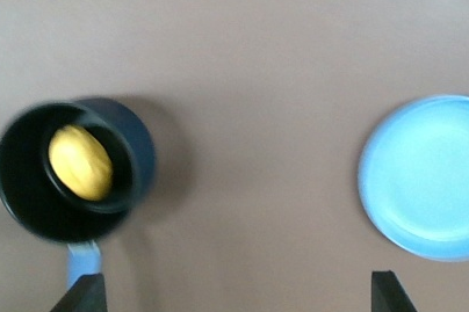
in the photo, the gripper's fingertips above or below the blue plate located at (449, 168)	below
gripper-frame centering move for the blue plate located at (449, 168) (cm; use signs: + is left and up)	(-23.3, -4.8)
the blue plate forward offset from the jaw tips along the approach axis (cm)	37.1
